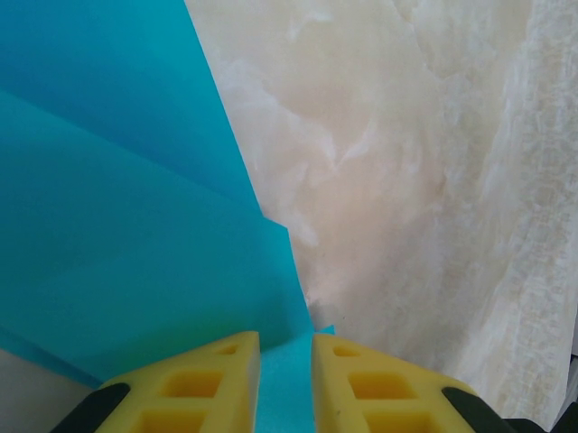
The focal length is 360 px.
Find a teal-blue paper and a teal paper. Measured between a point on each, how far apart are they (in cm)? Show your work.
Teal-blue paper: pixel (131, 266), depth ≈ 7.0 cm
Teal paper: pixel (285, 394), depth ≈ 10.5 cm
Offset across the image ≈ 5.3 cm
Depth offset = 10.5 - 7.0 = 3.5 cm
Total distance = √(offset across the image² + depth offset²) = √(5.3² + 3.5²) = 6.4 cm
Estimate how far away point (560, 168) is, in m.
0.296
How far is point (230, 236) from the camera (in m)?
0.085
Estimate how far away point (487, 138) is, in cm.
18.5
